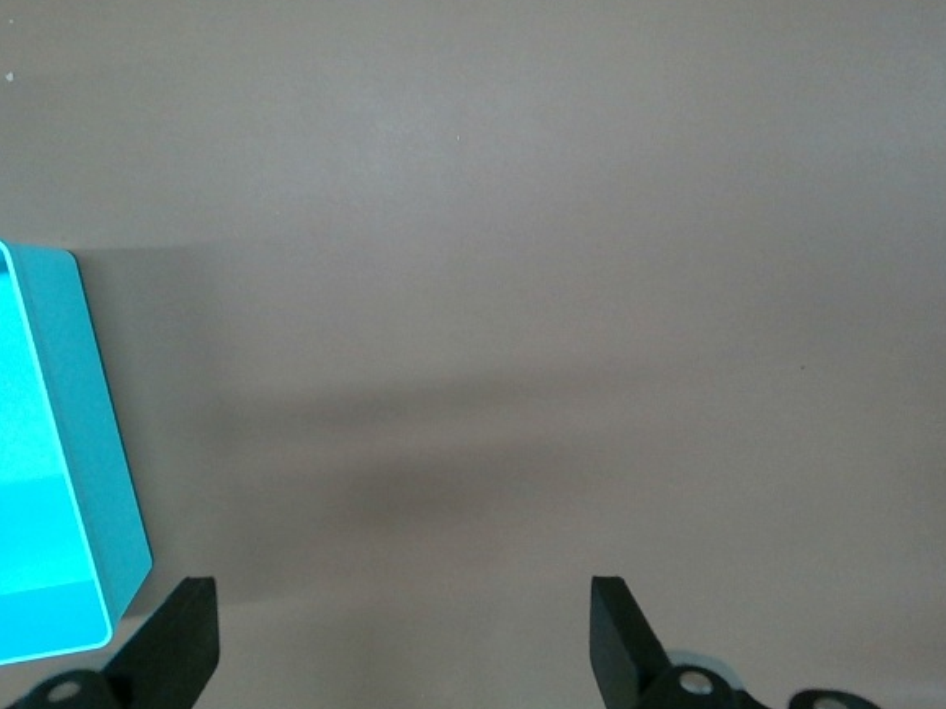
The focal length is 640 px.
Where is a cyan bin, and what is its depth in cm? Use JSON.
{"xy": [33, 541], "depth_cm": 58.8}
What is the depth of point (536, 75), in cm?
53.0
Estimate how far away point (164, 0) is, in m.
0.508
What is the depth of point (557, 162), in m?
0.544
